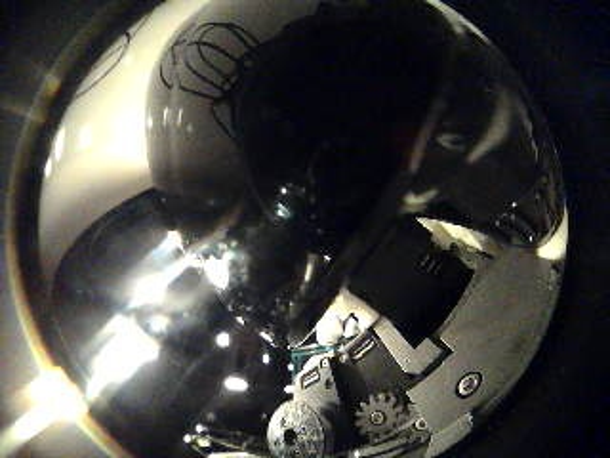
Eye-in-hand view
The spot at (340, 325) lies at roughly 453 mm from the camera.
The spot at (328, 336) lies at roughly 439 mm from the camera.
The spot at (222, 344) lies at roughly 2104 mm from the camera.
